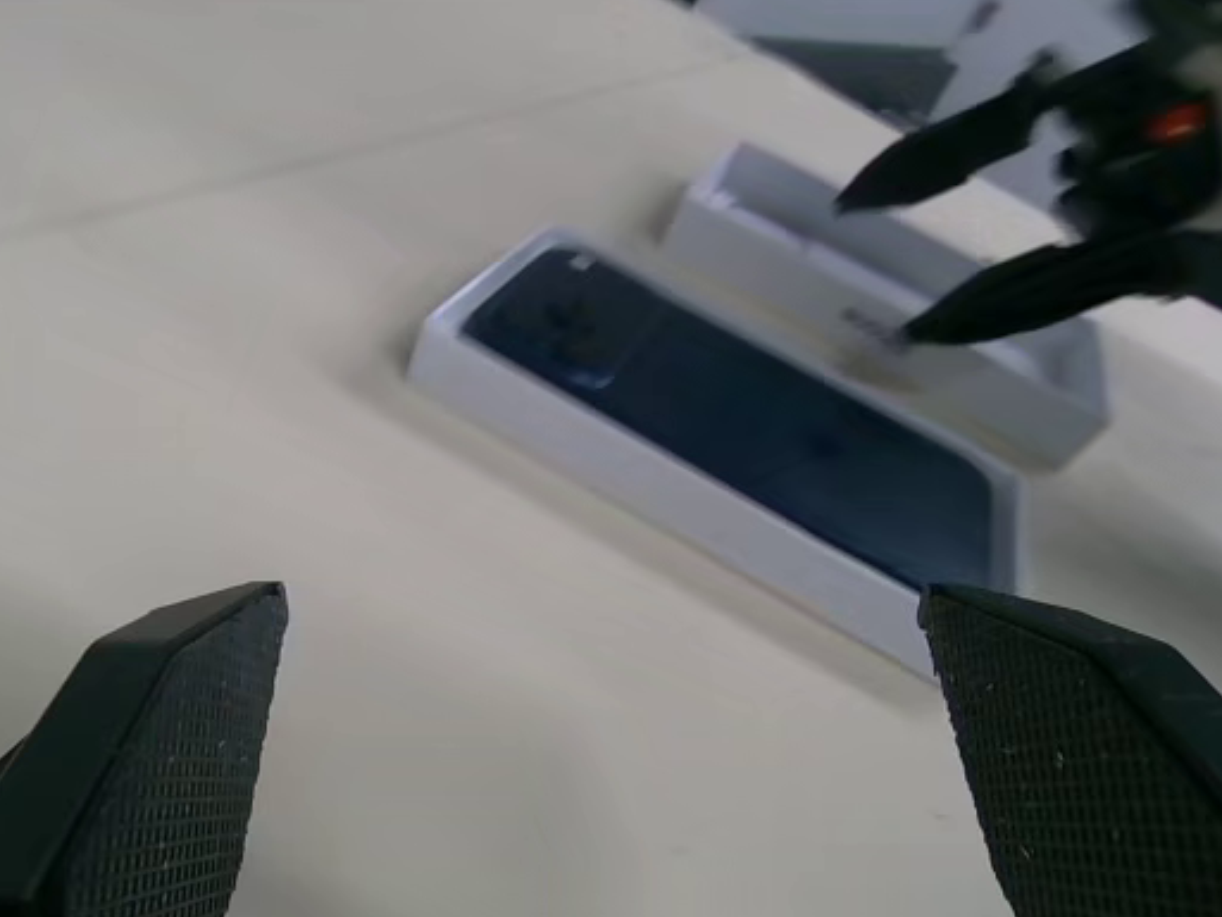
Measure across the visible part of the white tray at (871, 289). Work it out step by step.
True size ≈ 18.6 cm
Edges: (690, 189), (1108, 421)
Size in the image = √((1108 - 690)² + (421 - 189)²) = 478 px
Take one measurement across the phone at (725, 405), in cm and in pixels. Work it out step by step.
True size ≈ 15.9 cm
Edges: (506, 285), (994, 553)
Size in the image = √((994 - 506)² + (553 - 285)²) = 557 px
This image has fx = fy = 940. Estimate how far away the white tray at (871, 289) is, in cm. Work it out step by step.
Distance from the camera = focal length × true size / size in the image = 940 × 18.6 / 478 = 36.6 cm
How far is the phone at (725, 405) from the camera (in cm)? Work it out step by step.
Distance from the camera = focal length × true size / size in the image = 940 × 15.9 / 557 = 26.8 cm
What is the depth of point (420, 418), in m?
0.256
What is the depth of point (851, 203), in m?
0.384
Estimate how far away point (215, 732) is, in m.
0.081
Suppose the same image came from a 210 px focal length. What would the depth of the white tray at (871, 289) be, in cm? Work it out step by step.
Distance from the camera = focal length × true size / size in the image = 210 × 18.6 / 478 = 8.2 cm
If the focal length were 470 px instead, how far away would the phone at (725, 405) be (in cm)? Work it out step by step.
Distance from the camera = focal length × true size / size in the image = 470 × 15.9 / 557 = 13.4 cm
